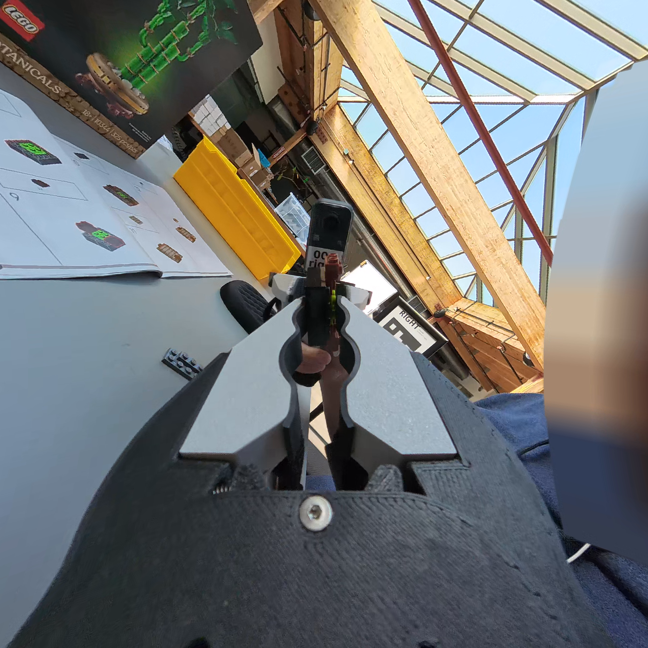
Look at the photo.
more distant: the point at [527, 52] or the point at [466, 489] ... the point at [527, 52]
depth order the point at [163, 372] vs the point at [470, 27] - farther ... the point at [470, 27]
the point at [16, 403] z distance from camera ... 0.116 metres
